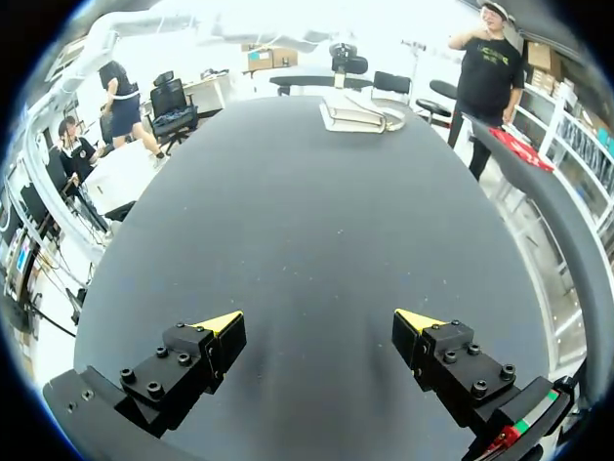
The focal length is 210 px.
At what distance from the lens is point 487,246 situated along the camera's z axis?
0.22 metres

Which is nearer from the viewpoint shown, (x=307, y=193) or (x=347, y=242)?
(x=347, y=242)

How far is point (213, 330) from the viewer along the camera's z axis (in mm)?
80

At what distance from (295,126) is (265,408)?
505 millimetres

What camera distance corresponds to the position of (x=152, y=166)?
1898 mm

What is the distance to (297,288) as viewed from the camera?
7.53 inches

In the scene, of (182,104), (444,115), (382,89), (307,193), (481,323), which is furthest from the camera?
(182,104)

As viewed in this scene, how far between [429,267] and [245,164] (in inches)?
12.53

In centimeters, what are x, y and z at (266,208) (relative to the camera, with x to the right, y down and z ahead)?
(-5.3, -2.8, 26.2)

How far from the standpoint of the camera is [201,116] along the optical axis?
104.78 inches

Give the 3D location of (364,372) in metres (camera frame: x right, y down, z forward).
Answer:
(0.047, 0.118, 0.138)

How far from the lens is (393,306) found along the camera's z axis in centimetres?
17.6

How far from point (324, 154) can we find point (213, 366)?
348mm

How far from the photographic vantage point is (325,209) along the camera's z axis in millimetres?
260

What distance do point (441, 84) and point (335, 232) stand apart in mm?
1865

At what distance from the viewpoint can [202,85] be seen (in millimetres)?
2237

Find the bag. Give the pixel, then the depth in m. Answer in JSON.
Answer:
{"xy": [350, 112], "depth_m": 0.401}

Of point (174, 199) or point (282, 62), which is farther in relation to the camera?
point (282, 62)
